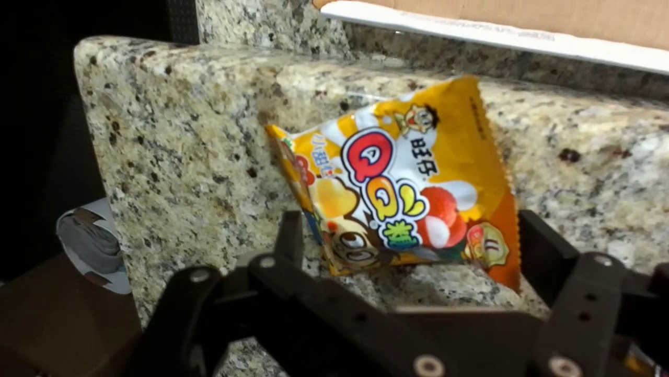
The z-distance from the camera to point (x=631, y=63) is 19.3 centimetres.
Point (x=65, y=200) appears at a camera distance of 180.8 centimetres.
The depth of point (x=173, y=288) is 10.3 centimetres.
In this image, the depth of point (x=531, y=101) is roughly 15.4 centimetres.
For point (x=219, y=280) versus point (x=130, y=244), closer to the camera is point (x=219, y=280).
Point (x=593, y=89) sits 23.4 centimetres from the camera.
The Euclidean distance from point (x=631, y=63) to point (x=130, y=244) measures 34.0 centimetres.
